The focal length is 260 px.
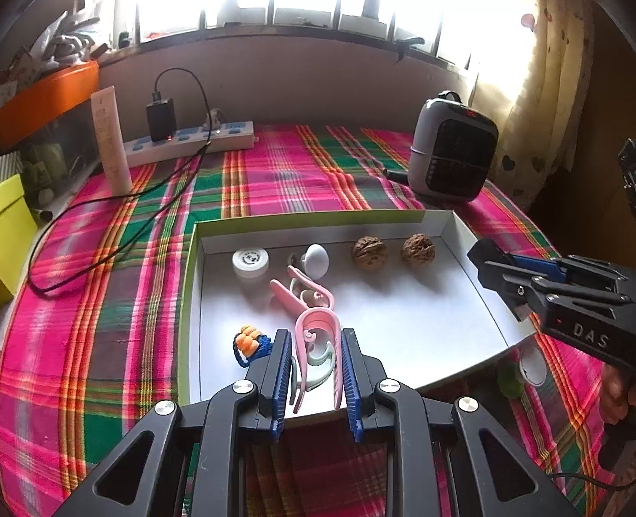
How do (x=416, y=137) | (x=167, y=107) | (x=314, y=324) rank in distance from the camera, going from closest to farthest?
(x=314, y=324) → (x=416, y=137) → (x=167, y=107)

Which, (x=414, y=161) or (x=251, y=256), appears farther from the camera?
(x=414, y=161)

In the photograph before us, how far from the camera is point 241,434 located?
60mm

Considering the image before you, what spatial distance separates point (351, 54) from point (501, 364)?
1.967 feet

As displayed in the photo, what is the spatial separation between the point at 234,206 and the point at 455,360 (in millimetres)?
245

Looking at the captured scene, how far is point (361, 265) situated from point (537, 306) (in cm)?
13.3

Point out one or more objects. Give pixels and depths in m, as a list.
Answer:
- plaid tabletop [103,320]: 0.148 m
- pink clip [315,325]: 0.122 m
- white tray [471,280]: 0.218 m
- blue-orange toy [249,346]: 0.136 m

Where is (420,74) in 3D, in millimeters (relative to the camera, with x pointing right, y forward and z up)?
(256, 493, 463)

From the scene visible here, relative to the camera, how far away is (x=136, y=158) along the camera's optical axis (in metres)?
0.314

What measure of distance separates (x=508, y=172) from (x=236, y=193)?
78.1cm

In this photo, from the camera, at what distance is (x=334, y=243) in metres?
0.229

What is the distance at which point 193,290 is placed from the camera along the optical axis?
0.158 metres

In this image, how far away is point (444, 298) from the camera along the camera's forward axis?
0.201 m

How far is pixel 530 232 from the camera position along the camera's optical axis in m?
0.316

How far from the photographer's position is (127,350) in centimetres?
13.8

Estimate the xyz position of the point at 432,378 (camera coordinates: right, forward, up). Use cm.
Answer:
(7.8, 15.1, -8.0)

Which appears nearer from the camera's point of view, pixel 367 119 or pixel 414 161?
pixel 414 161

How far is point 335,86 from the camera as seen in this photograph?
477 millimetres
